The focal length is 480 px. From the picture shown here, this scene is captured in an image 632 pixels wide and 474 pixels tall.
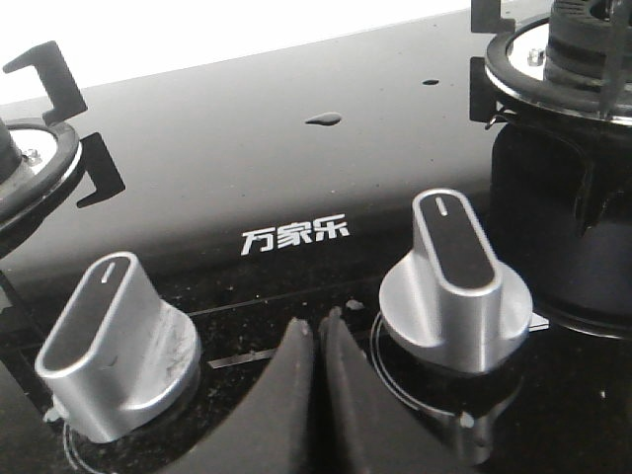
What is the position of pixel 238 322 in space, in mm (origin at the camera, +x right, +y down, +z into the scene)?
(-27, 37, 167)

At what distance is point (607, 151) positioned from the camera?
0.211 m

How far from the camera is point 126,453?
13.5 cm

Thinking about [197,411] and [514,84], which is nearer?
[197,411]

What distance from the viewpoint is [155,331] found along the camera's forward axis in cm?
13.8

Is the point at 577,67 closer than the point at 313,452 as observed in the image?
No

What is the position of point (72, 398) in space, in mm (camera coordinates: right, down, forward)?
(-56, 42, 113)

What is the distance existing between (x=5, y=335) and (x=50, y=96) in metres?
0.197

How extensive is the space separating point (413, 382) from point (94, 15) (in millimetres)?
478

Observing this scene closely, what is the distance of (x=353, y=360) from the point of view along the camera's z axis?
8.1 cm

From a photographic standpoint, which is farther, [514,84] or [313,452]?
[514,84]

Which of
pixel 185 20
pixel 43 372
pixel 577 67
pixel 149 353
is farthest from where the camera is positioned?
pixel 185 20

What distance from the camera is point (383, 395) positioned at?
70 mm

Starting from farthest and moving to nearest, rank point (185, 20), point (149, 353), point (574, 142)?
1. point (185, 20)
2. point (574, 142)
3. point (149, 353)

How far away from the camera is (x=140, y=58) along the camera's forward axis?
0.503 metres

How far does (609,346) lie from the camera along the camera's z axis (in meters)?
0.137

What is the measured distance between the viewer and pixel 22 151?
30.7 centimetres

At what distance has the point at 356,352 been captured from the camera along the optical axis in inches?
3.32

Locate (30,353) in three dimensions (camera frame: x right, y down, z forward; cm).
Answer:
(-10.2, 4.9, 17.4)

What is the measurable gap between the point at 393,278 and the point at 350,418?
0.076m

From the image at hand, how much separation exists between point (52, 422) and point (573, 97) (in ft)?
0.832

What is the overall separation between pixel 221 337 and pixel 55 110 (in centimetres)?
24.6

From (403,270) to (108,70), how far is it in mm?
467
